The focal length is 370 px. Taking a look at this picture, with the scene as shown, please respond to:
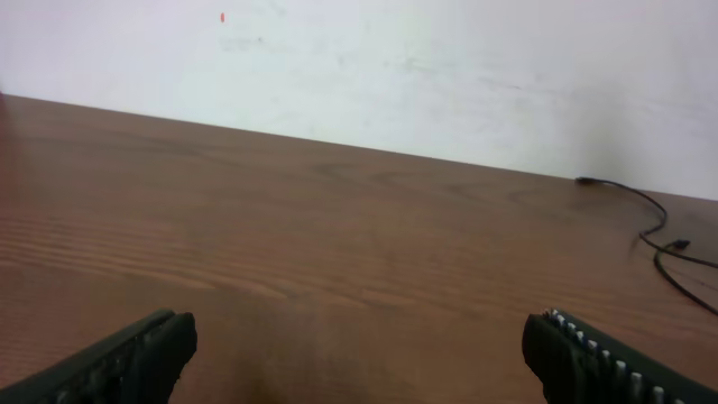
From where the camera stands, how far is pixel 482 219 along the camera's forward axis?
0.485m

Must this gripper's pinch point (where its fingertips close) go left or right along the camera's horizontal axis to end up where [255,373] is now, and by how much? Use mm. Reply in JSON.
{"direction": "left", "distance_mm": 74}

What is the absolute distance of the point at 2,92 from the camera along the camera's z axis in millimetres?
578

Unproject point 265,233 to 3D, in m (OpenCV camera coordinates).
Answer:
(-0.102, 0.033, 0.386)

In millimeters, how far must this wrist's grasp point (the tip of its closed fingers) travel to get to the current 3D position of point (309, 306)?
228

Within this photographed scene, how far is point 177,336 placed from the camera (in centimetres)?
8.9

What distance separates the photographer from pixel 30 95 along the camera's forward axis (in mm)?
581

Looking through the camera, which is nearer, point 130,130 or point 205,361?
point 205,361

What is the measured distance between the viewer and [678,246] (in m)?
0.503

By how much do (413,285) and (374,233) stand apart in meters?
0.084

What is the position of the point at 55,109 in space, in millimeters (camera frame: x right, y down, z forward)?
(-478, -145, 562)

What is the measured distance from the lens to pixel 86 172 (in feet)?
1.414

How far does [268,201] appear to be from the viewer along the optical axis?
0.439m

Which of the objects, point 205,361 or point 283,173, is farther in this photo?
point 283,173

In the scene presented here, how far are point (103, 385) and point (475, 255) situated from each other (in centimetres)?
39.2

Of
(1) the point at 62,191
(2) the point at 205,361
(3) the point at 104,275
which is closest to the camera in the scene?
(2) the point at 205,361

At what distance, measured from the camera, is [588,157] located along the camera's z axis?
0.635 meters

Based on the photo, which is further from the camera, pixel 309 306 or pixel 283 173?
pixel 283 173

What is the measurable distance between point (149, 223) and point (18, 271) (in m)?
0.105

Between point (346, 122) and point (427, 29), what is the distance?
0.612 ft

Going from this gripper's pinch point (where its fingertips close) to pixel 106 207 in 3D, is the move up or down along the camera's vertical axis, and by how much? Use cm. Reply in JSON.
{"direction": "up", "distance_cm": 2.9}

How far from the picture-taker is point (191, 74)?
56.3cm

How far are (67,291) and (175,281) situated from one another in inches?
3.06

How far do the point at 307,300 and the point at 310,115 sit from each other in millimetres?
361

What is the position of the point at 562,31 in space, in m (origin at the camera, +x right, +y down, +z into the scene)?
(0.297, -0.252, 0.533)

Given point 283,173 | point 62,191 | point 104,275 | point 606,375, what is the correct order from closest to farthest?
point 606,375, point 104,275, point 62,191, point 283,173

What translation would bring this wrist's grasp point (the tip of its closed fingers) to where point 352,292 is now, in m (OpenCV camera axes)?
(-0.007, 0.049, 0.241)
